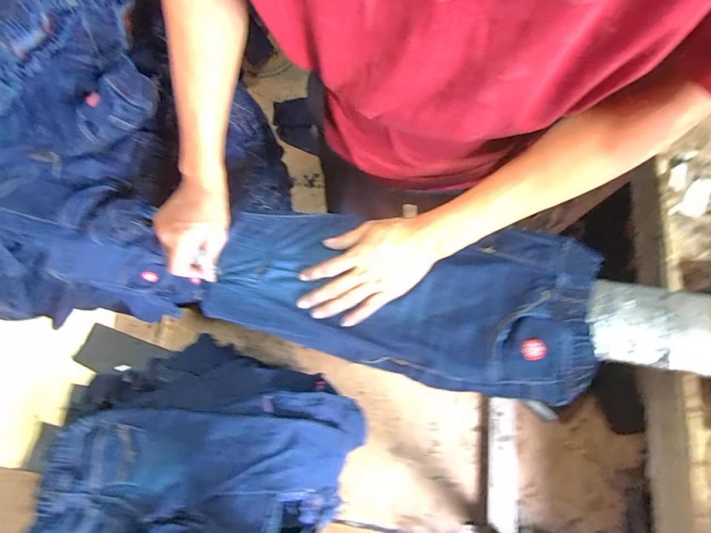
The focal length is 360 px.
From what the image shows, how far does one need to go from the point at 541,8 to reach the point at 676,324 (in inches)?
16.28

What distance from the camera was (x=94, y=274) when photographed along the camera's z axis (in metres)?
0.616

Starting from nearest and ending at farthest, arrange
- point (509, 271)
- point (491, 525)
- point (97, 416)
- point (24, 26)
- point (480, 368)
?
point (480, 368) < point (509, 271) < point (24, 26) < point (97, 416) < point (491, 525)

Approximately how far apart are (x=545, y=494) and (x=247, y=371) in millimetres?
1010

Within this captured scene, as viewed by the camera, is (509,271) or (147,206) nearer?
(509,271)

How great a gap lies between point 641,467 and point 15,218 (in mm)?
1660

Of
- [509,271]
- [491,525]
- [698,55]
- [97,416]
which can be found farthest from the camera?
[491,525]

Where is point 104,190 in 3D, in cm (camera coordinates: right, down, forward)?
(-39.3, -11.9, 56.5)

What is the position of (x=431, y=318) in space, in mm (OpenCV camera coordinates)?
(95, 66, 452)

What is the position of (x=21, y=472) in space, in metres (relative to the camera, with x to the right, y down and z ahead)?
(-1.286, 0.796, 1.388)

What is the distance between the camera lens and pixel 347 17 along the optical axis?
0.908ft

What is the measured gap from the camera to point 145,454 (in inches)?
32.59

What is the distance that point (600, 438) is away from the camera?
1.165m

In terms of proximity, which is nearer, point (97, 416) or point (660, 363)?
point (660, 363)

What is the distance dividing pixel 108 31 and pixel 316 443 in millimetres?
878

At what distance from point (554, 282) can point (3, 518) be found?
6.955 ft

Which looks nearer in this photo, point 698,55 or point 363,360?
point 698,55

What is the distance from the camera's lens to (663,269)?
0.512 m

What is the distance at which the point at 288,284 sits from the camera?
486 mm

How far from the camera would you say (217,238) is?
1.600 ft

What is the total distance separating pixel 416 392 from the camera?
4.063 ft

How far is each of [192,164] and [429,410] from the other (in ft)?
3.566

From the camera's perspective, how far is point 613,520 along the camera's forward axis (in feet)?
3.586
